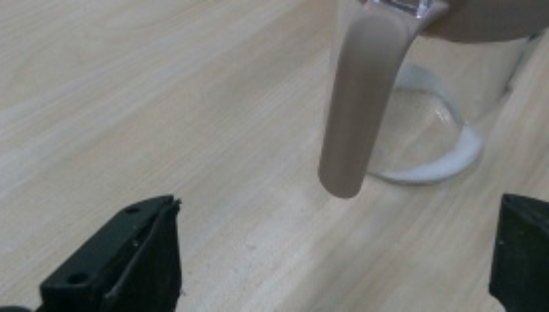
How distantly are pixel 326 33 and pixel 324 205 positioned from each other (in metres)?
0.131

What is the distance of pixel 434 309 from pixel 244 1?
0.742ft

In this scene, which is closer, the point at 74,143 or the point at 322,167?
the point at 322,167

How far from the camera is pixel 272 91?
0.768 feet

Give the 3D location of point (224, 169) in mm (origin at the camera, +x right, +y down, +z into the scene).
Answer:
(-22, 6, 198)

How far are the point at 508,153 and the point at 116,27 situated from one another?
9.09 inches

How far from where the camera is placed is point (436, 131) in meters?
0.173

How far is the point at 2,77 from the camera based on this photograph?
0.768ft

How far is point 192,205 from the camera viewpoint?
184 millimetres

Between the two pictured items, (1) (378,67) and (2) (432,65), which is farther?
(2) (432,65)

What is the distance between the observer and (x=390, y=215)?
183 millimetres

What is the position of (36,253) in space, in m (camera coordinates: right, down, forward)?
(-0.090, 0.037, 0.167)

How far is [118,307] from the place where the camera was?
2.74 inches

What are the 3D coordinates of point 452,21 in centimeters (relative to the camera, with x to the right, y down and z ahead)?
(5.4, -4.1, 13.0)

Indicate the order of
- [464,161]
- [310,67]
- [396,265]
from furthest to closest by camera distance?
[310,67] → [464,161] → [396,265]

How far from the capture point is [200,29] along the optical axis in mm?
270

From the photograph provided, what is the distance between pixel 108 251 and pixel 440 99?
0.426 ft

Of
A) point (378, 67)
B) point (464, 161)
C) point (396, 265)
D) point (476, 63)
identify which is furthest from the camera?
point (464, 161)

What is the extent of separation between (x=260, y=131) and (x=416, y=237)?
8.9cm

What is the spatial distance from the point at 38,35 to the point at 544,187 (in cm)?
28.2

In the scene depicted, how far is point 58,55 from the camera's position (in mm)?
249

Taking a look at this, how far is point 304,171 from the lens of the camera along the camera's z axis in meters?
0.198

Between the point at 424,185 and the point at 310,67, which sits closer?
the point at 424,185
